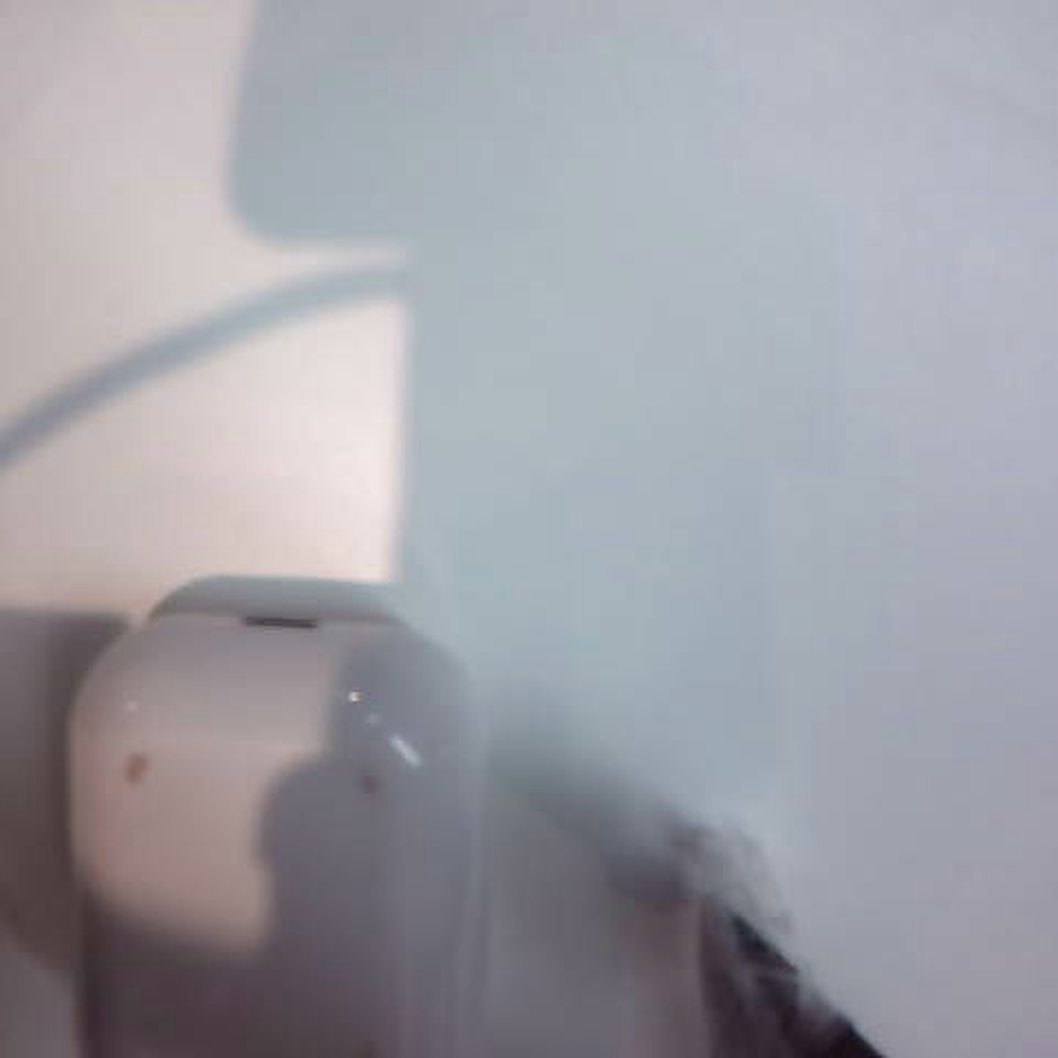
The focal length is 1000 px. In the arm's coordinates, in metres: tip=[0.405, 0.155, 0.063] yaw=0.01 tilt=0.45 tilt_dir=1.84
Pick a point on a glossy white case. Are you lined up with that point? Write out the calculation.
Glossy white case: at (274, 805)
Spot straight below the gripper: (310, 907)
Gap right in the image ≈ -0.004 m
Gap up in the image ≈ 0.010 m
Image right, in the arm's axes = (cos(yaw), sin(yaw)) = (cos(0.01), sin(0.01)) = (1.000, 0.010)
Image up, in the arm's axes = (-sin(yaw), cos(yaw)) = (-0.010, 1.000)
Move = gap right × image right + gap up × image up = -0.004 × (1.000, 0.010) + 0.010 × (-0.010, 1.000) = (-0.004, 0.010) m
New position = tip + move = (0.405, 0.155) + (-0.004, 0.010) = (0.401, 0.165) m
Length of the move = √((-0.004)² + 0.010²) = 0.011 m
Lined up (within 0.02 m)? 0.011 < 0.02, so yes
